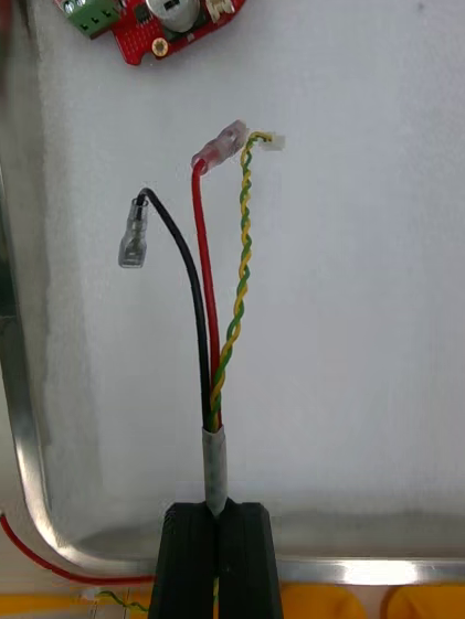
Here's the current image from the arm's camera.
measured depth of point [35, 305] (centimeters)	18.0
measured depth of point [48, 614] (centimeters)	21.7
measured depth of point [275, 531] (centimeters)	19.8
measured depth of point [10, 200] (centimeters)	16.4
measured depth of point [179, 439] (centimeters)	19.8
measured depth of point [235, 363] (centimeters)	19.1
